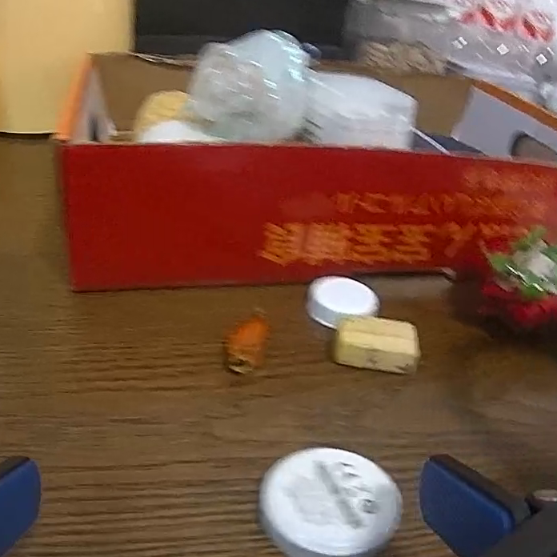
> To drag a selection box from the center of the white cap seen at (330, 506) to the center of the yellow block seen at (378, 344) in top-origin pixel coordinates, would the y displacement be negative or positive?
Negative
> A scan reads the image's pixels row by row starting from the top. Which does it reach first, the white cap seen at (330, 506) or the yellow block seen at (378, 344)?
The yellow block
